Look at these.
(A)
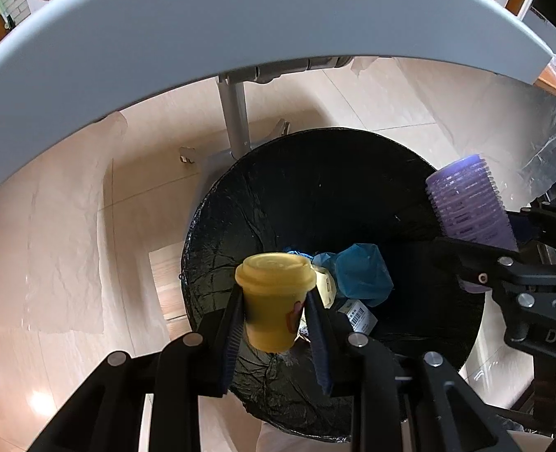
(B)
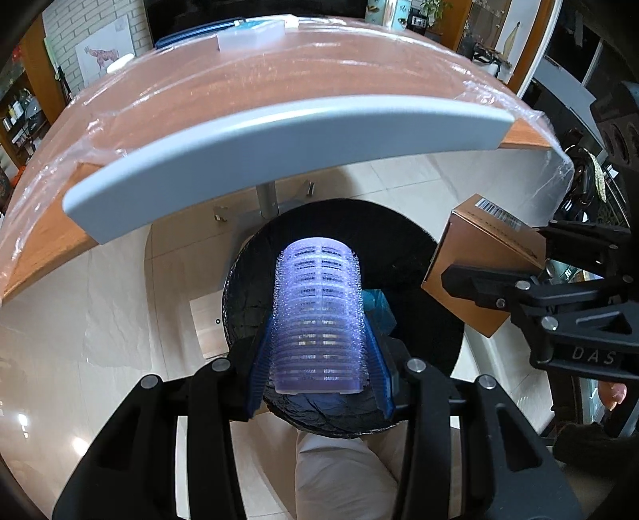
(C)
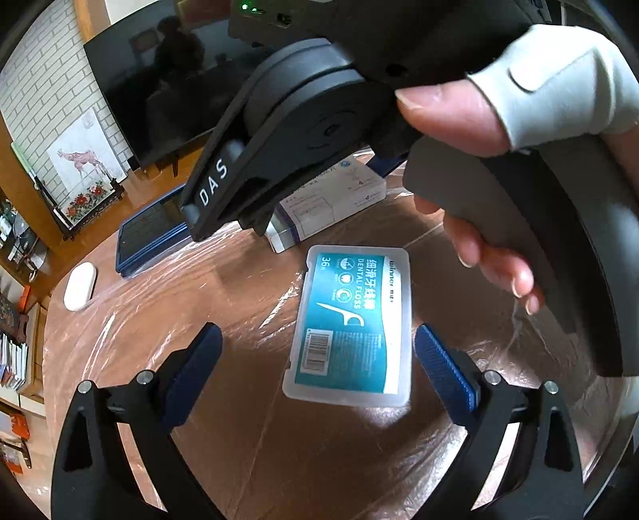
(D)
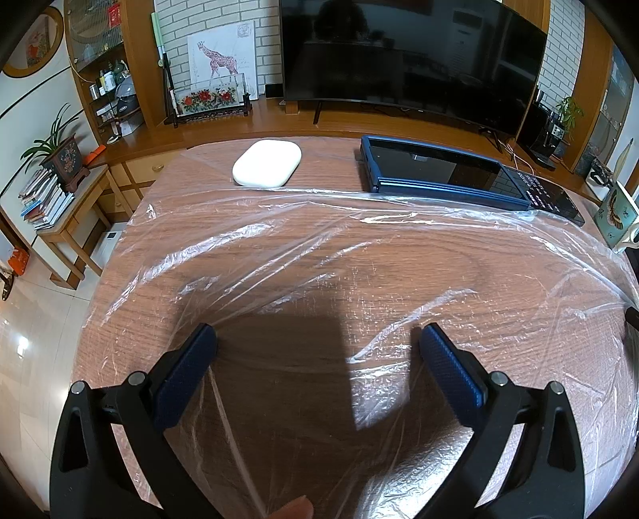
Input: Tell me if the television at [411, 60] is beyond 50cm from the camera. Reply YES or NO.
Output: YES.
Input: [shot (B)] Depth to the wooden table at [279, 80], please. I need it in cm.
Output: The camera's distance to the wooden table at [279, 80] comes out to 13.8cm.
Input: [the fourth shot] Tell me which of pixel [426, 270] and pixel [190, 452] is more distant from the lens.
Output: Between pixel [190, 452] and pixel [426, 270], the one that lies farther from the camera is pixel [426, 270].
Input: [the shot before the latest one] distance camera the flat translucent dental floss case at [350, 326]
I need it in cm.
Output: The flat translucent dental floss case at [350, 326] is at a depth of 10.5cm.
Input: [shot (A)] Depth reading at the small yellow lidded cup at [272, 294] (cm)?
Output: Judging by eye, the small yellow lidded cup at [272, 294] is 9.9cm from the camera.
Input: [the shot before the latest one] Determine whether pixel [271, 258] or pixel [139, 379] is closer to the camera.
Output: Of the two, pixel [271, 258] and pixel [139, 379], the one nearest the camera is pixel [139, 379].
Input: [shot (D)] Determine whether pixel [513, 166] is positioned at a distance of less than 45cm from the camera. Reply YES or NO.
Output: NO.
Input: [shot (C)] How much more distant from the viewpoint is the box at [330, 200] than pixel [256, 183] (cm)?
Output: The distance from the camera to the box at [330, 200] exceeds that to pixel [256, 183] by 8.4cm.
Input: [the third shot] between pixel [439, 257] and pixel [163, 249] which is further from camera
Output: From the camera's viewpoint, the farther of pixel [439, 257] and pixel [163, 249] is pixel [163, 249].
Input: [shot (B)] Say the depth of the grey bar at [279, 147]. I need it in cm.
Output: The grey bar at [279, 147] has a depth from the camera of 9.9cm.
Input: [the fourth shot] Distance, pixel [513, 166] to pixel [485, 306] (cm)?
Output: From pixel [513, 166] to pixel [485, 306] it is 121.3cm.
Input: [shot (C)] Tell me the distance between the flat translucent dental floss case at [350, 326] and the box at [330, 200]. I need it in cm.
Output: Going straight from the flat translucent dental floss case at [350, 326] to the box at [330, 200] covers 9.4cm.
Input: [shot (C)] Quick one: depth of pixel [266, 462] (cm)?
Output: The camera is separated from pixel [266, 462] by 9.2cm.
